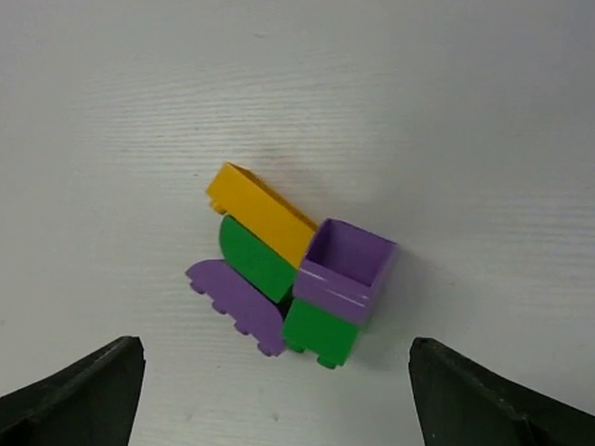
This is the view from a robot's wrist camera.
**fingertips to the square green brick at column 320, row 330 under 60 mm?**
no

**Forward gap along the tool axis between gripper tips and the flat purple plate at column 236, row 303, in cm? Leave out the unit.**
7.2

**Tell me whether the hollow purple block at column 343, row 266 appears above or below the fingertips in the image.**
above

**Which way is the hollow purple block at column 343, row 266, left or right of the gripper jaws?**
right

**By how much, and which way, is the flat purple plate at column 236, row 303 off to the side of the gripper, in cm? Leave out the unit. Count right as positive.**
-1.8

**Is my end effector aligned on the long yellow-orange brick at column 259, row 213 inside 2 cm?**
no

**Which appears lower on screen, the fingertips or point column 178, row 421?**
point column 178, row 421

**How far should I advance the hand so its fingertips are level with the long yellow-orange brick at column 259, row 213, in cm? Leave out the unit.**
10.0

